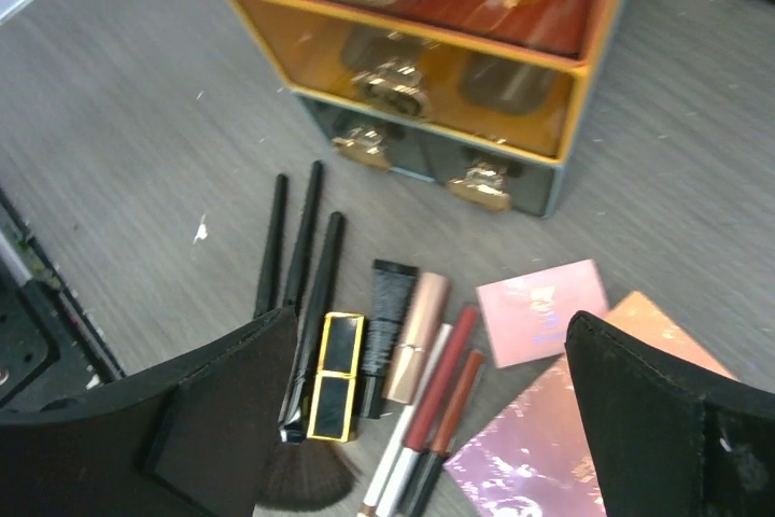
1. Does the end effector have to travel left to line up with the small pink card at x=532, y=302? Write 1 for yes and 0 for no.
0
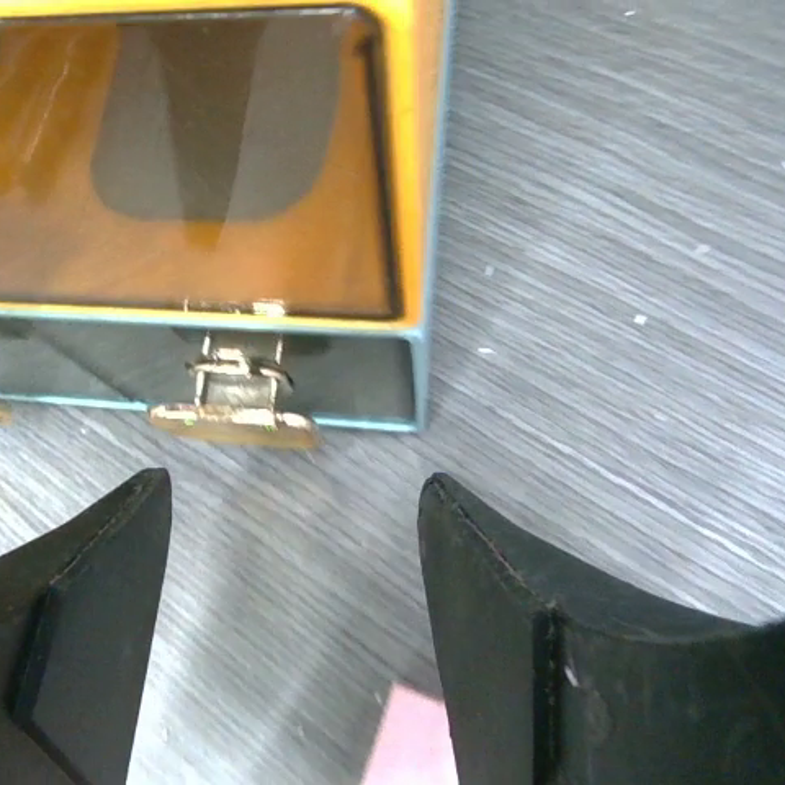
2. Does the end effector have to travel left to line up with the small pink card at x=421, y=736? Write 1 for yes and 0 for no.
0
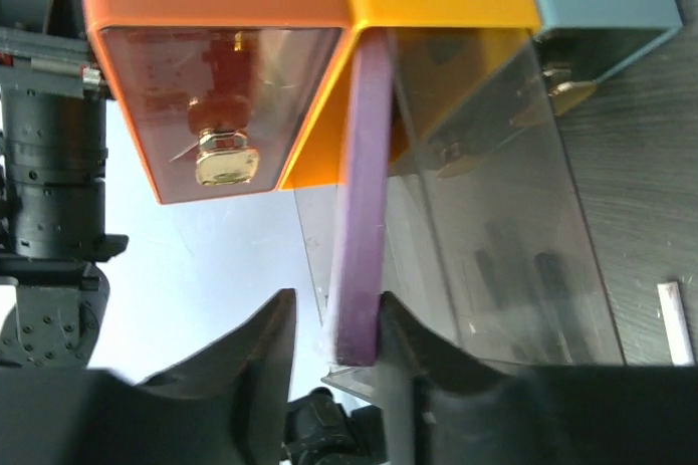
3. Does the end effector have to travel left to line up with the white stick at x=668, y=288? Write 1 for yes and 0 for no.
0
